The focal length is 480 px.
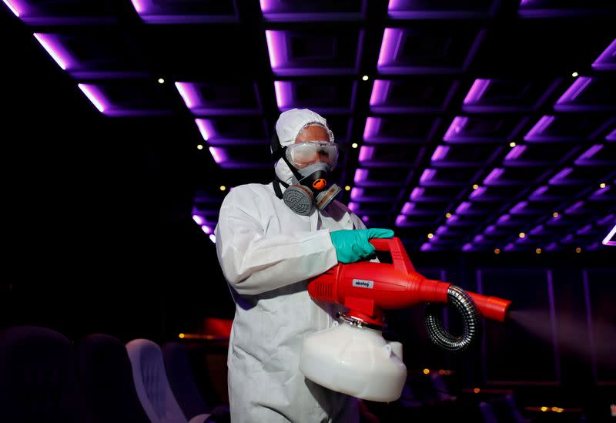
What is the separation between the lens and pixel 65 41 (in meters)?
4.65

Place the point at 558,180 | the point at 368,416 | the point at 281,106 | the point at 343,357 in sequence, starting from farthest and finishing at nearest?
the point at 558,180 > the point at 281,106 > the point at 368,416 > the point at 343,357

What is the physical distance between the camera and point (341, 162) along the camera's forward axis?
7816 millimetres

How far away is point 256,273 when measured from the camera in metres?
1.08

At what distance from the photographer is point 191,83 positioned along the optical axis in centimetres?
547

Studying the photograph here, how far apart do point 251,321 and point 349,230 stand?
35cm

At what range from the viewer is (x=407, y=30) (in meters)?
4.49

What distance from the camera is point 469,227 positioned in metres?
12.1

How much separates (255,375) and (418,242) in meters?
12.6

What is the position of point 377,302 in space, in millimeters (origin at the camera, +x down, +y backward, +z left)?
(194, -1025, -149)

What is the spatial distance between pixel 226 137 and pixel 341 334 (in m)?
6.10

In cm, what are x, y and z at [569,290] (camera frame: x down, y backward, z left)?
(223, -1359, -741)

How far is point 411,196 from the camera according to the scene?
31.7 ft

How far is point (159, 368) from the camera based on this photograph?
2.70 m

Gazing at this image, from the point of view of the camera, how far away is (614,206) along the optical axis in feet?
33.9

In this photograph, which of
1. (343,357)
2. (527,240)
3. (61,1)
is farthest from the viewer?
(527,240)

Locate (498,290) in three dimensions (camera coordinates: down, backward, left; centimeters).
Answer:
(226, -1382, -549)

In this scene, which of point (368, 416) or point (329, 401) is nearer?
point (329, 401)

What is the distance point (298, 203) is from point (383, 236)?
0.29 m

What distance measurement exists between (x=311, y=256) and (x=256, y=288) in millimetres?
150

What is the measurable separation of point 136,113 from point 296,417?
5439 mm

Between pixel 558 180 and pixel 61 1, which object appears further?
pixel 558 180

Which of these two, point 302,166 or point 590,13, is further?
point 590,13
